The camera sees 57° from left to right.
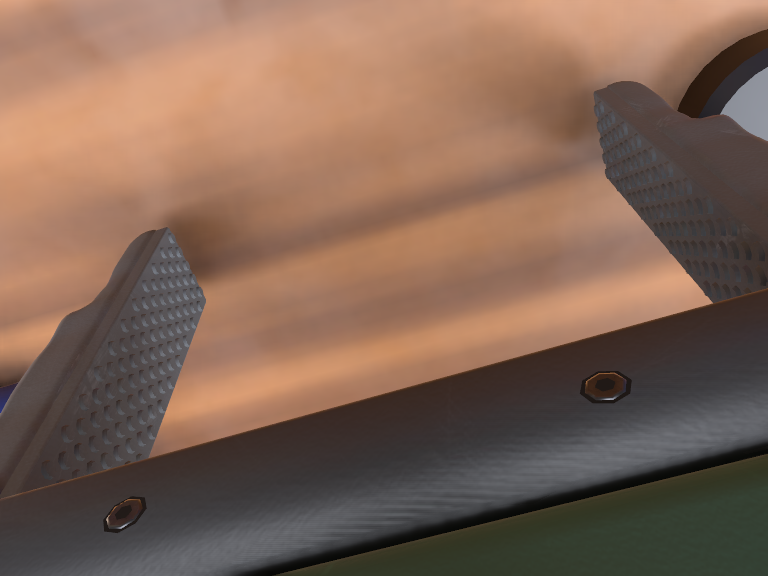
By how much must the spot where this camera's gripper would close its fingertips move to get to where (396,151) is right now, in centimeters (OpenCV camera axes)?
(0.3, -1.4, 0.7)

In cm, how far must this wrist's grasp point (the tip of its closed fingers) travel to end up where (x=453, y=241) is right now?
2.9

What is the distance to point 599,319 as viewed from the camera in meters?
0.219

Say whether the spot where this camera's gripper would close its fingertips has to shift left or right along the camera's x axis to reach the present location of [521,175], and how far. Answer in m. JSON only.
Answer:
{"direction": "right", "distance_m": 0.037}

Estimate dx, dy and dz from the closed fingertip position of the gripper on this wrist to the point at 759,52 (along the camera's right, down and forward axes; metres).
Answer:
(0.088, -0.034, -0.015)

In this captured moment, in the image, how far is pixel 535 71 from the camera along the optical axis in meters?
0.182

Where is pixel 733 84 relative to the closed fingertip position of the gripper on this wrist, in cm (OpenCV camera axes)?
(8.3, -2.7, -1.3)

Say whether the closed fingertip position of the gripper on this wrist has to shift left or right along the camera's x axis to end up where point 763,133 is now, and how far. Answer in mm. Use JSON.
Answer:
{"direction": "right", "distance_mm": 93}

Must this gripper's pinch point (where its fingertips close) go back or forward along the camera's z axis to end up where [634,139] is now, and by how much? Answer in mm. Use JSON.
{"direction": "back", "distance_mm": 39}

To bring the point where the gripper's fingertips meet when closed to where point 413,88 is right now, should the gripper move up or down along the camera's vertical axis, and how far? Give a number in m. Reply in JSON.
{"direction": "up", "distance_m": 0.029}

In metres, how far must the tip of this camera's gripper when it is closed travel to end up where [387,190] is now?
0.013

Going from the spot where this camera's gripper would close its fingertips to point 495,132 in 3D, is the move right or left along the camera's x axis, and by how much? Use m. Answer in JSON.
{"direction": "right", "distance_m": 0.029}

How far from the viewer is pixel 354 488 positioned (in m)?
0.067

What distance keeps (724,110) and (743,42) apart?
0.78 inches

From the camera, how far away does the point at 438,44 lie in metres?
0.178

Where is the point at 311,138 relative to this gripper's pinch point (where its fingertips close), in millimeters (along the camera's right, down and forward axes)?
(-20, -17, 4)

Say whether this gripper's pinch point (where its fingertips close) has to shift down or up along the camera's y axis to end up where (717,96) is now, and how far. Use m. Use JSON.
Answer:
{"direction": "up", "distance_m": 0.024}

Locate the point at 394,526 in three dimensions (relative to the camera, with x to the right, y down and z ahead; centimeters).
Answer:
(0.1, 2.1, 6.2)

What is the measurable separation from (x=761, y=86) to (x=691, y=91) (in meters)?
0.017

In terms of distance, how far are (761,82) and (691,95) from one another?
0.017 m
